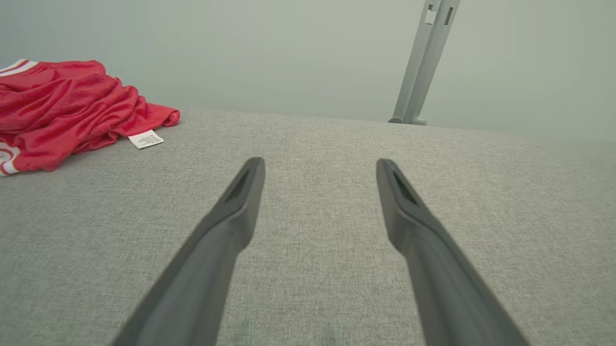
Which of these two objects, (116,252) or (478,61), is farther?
(478,61)

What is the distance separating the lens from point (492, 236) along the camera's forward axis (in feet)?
0.751

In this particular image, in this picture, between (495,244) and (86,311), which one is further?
(495,244)

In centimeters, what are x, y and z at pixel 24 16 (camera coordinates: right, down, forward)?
(-59.7, -32.8, 52.6)

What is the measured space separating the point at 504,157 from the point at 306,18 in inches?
17.54

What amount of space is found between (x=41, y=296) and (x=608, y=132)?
1.184 meters

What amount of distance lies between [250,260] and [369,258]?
84 millimetres

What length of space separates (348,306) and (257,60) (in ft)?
1.842

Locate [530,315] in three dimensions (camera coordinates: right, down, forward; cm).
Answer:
(14.5, 9.3, 18.1)

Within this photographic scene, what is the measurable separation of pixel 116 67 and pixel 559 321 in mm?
808

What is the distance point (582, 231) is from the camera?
24.3 cm

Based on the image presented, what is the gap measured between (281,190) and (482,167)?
232 mm

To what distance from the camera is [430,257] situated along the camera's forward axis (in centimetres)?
6.9

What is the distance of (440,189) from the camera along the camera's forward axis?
0.271 meters

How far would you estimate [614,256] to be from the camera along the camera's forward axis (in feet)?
0.732

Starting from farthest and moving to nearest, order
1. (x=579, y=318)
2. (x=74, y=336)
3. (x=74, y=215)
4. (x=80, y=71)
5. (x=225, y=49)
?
(x=225, y=49) → (x=80, y=71) → (x=74, y=215) → (x=579, y=318) → (x=74, y=336)

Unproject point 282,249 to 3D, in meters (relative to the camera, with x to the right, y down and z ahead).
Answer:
(-0.018, 0.055, 0.202)

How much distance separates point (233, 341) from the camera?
157 mm

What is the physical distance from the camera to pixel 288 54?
59.8 cm

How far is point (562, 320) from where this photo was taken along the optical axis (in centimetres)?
18.0

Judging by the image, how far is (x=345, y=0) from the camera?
0.534m

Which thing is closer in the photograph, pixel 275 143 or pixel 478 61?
pixel 275 143

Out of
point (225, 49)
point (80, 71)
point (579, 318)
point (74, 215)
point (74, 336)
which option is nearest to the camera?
point (74, 336)
